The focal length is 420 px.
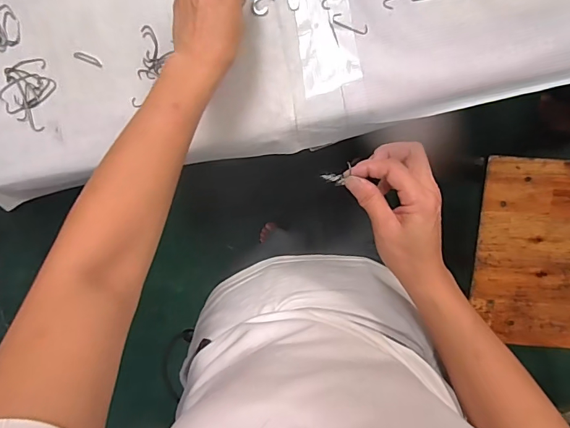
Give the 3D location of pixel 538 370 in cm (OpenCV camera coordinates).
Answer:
(87.1, 53.4, 140.8)

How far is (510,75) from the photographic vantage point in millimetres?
461

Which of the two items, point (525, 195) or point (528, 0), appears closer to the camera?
point (528, 0)

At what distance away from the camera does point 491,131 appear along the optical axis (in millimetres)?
1087

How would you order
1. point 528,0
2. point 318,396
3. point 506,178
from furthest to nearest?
1. point 506,178
2. point 528,0
3. point 318,396

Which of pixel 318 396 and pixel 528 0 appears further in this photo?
pixel 528 0

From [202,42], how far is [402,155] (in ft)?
0.664

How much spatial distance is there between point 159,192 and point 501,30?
0.406 metres

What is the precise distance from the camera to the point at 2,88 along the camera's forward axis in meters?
0.489

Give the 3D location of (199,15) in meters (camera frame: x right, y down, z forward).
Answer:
(-0.076, -0.178, 0.371)

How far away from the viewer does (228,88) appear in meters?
0.482

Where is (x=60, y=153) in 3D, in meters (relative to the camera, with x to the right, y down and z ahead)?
(-0.262, -0.072, 0.493)

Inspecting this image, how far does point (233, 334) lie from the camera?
15.42 inches

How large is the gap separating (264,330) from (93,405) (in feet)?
0.535

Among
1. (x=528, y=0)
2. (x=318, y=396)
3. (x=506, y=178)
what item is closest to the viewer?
(x=318, y=396)

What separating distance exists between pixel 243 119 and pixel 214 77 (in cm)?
11.0

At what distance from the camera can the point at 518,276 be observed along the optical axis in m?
0.660

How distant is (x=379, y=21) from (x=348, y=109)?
102 mm

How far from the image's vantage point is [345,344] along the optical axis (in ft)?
1.096

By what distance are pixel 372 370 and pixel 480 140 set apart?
3.156 ft

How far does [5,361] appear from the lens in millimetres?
241

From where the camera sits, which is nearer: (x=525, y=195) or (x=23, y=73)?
(x=23, y=73)

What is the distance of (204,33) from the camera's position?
0.370 meters
